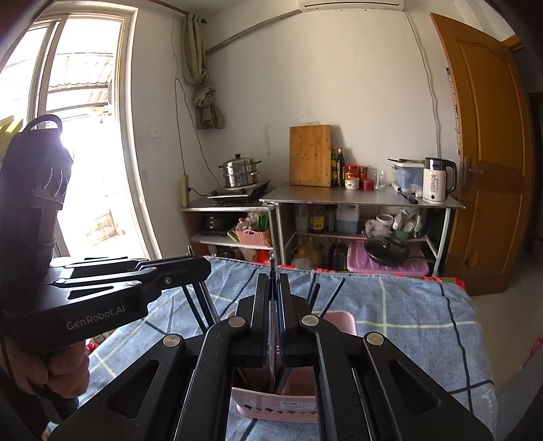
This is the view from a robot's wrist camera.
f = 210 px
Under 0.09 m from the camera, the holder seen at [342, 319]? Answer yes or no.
No.
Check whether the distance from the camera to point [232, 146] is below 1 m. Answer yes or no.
No.
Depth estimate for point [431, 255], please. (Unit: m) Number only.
1.02
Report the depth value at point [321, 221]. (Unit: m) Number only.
1.45
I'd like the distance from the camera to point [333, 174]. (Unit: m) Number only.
1.38
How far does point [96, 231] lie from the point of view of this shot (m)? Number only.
2.84
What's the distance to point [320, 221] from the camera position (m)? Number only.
1.45
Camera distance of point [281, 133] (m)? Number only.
1.46
